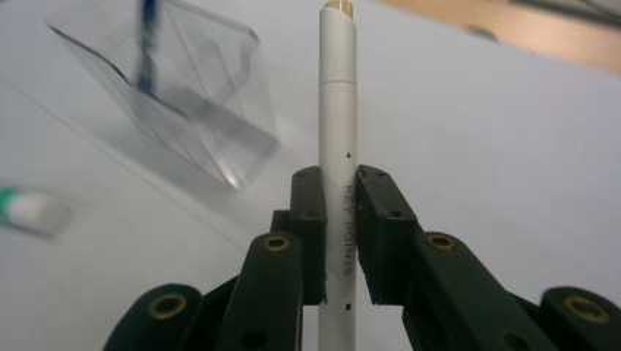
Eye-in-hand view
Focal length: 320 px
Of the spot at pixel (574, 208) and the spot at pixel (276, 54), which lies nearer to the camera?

The spot at pixel (574, 208)

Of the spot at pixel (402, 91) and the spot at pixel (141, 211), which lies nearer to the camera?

The spot at pixel (141, 211)

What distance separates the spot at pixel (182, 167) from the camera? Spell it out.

Twenty-six centimetres

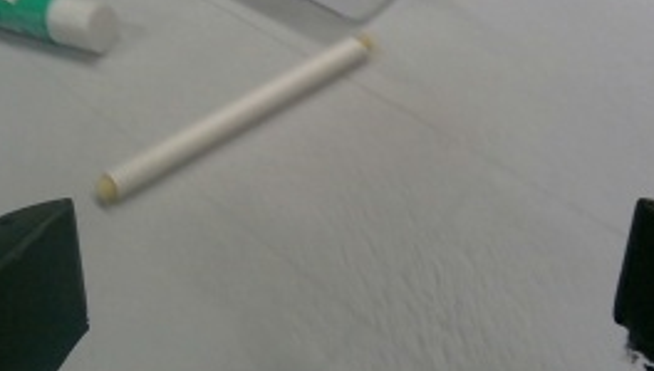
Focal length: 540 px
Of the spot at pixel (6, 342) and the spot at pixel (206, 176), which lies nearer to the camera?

The spot at pixel (6, 342)

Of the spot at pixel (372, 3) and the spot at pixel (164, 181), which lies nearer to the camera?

The spot at pixel (164, 181)

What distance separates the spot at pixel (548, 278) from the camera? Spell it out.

Twenty-one centimetres

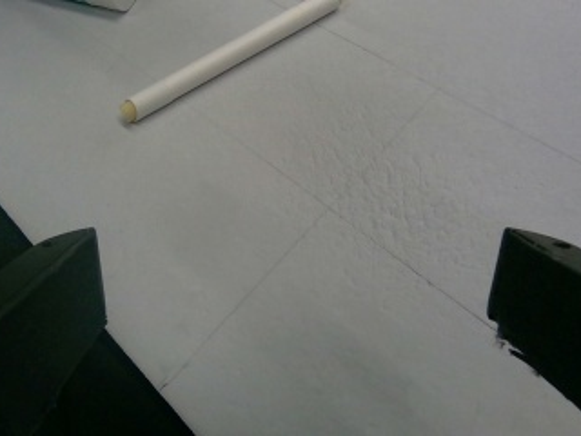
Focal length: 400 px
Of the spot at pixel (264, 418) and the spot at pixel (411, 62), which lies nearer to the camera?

The spot at pixel (264, 418)

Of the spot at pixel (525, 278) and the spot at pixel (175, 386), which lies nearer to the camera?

The spot at pixel (525, 278)

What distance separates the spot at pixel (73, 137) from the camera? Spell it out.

Twenty-one centimetres

